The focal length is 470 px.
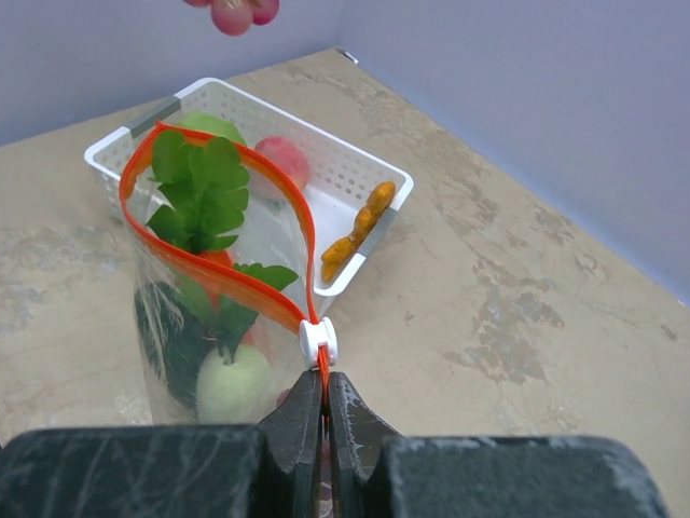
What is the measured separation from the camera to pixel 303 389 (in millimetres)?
120

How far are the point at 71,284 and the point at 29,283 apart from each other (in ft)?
0.126

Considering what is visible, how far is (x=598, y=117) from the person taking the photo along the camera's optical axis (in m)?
0.630

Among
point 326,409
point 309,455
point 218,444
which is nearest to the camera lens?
point 218,444

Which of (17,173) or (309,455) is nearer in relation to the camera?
(309,455)

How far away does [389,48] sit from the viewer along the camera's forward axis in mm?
815

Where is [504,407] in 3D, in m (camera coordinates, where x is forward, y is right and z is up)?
(0.478, 0.162, -0.152)

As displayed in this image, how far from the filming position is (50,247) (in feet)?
1.580

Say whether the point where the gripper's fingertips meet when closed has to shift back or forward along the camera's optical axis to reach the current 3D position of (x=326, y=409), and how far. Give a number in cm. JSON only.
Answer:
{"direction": "back", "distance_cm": 3.5}

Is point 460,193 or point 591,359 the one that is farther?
point 460,193

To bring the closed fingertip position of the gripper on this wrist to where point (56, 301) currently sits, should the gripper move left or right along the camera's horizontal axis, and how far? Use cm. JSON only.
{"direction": "left", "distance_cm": 27.6}

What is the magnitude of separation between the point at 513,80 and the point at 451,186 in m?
0.180

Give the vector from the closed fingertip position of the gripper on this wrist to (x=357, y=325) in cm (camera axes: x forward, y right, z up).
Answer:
(35.8, 1.9, -3.4)

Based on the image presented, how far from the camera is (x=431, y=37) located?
0.751m

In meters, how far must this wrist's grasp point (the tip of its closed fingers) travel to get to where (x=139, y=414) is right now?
0.321

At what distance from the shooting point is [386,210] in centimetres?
49.0

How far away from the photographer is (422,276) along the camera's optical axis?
56.6 cm

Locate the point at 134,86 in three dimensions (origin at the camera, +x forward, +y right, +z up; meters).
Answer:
(0.660, -0.302, 0.246)

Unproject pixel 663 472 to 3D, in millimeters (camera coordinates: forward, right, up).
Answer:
(472, 321, -215)

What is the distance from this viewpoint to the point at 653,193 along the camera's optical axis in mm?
623

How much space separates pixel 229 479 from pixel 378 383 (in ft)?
1.463

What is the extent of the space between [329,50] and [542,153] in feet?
1.421

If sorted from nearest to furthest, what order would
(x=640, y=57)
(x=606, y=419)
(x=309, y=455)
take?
(x=309, y=455), (x=606, y=419), (x=640, y=57)

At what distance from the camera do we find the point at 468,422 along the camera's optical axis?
1.508 ft

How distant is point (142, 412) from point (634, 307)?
0.595m

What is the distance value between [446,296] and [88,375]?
1.258 feet

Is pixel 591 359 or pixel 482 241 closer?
pixel 591 359
